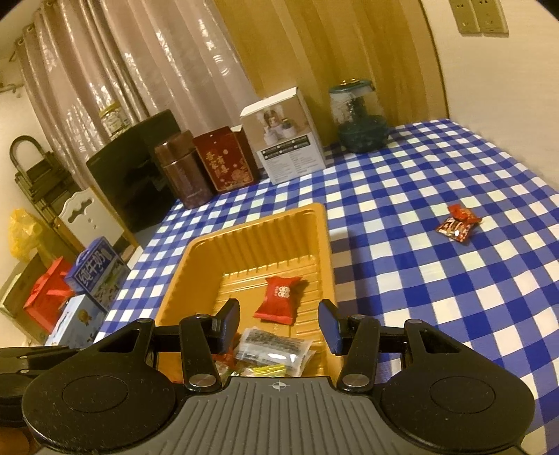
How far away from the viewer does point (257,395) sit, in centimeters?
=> 5.2 cm
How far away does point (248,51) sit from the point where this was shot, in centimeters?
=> 51.8 cm
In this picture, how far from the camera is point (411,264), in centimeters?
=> 28.7 cm
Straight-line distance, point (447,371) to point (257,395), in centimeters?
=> 5.0 cm
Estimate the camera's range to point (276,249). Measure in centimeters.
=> 37.5 cm
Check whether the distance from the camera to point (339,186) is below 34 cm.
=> no
